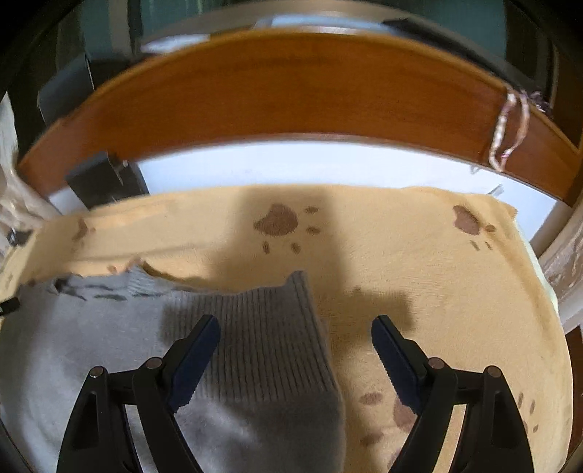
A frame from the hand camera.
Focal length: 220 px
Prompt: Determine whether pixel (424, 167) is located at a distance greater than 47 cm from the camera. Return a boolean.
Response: False

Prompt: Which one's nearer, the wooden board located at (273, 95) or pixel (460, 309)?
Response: pixel (460, 309)

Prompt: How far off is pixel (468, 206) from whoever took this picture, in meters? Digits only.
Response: 0.20

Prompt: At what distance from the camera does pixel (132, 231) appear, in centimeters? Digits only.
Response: 20

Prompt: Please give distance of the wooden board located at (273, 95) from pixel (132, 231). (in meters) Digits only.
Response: 0.20

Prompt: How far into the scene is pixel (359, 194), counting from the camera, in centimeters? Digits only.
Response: 22

